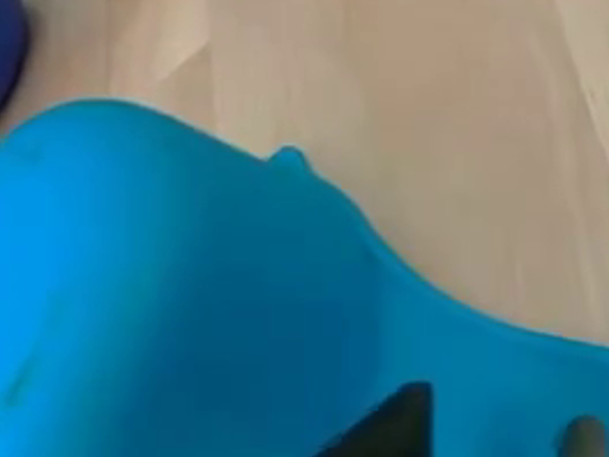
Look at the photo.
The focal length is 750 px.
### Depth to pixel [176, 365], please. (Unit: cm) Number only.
10.8

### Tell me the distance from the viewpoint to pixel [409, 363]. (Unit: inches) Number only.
4.9

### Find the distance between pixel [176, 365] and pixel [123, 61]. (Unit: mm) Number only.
165

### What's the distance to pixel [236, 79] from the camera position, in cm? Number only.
20.6

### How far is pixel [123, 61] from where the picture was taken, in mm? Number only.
253

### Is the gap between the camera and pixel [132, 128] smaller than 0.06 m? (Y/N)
N

